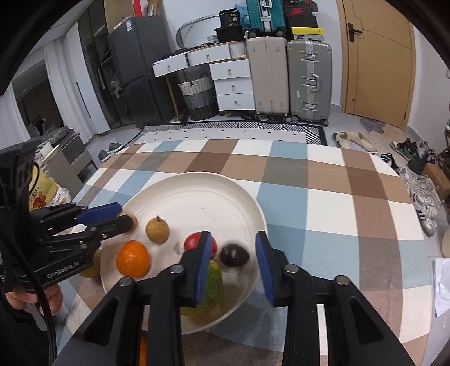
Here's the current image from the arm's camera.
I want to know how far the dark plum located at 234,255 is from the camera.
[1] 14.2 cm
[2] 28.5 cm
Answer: 1
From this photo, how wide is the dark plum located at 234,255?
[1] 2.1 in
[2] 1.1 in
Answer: 2
